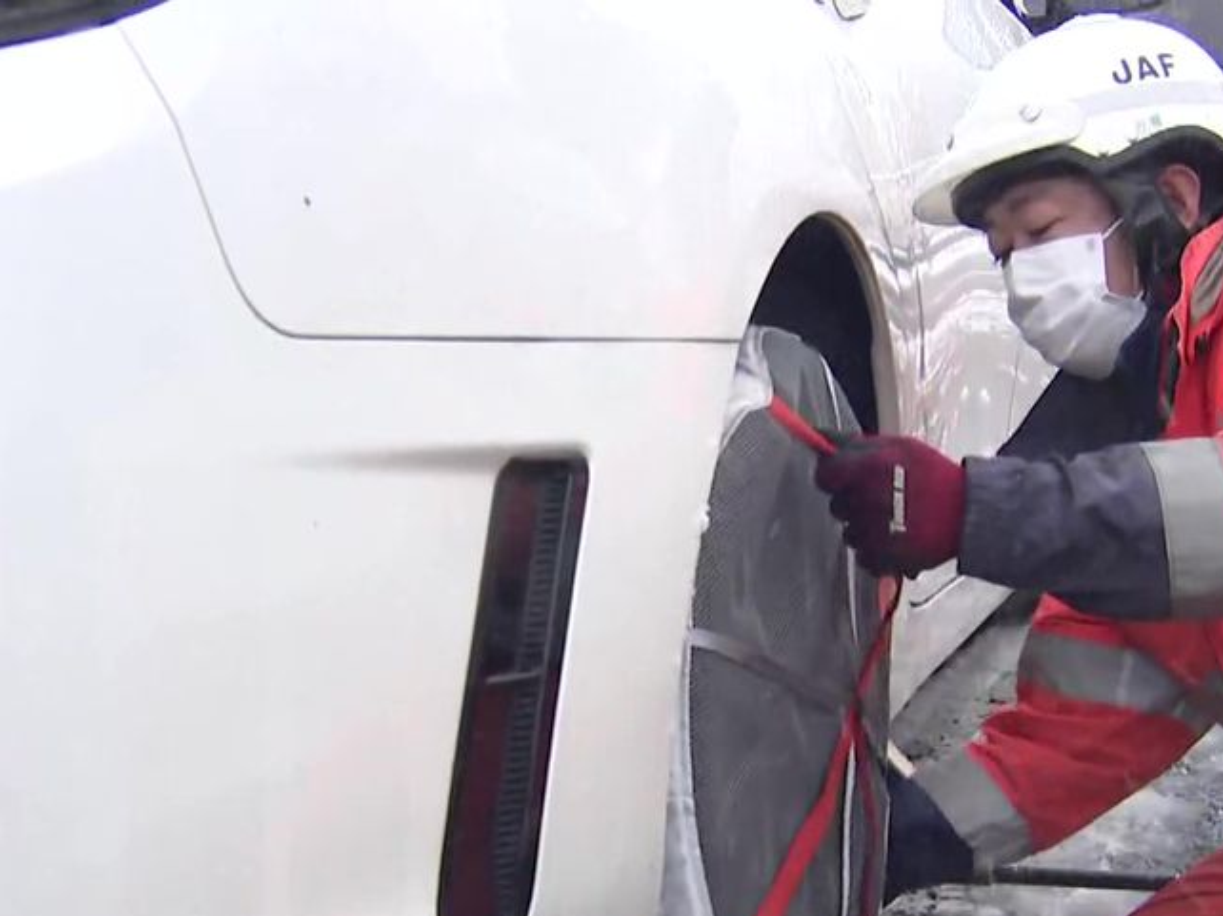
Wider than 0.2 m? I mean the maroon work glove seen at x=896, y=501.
Nope
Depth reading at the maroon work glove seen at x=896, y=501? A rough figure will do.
Around 2.5 m
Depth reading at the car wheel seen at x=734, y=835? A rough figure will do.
Around 2.4 m
